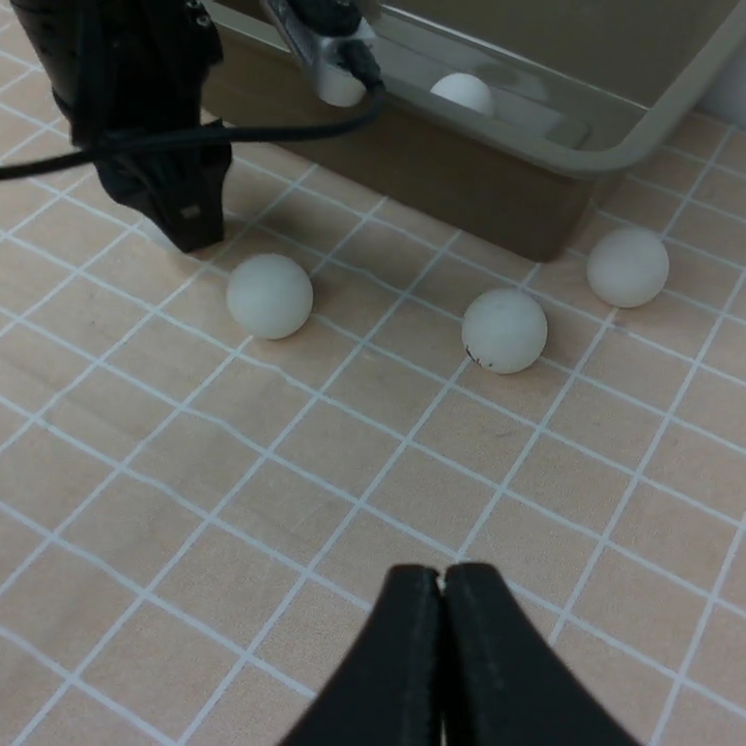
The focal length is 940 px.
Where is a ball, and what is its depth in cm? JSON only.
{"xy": [504, 330], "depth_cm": 42.1}
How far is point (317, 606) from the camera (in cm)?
36.5
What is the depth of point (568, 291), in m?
0.487
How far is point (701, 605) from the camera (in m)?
0.376
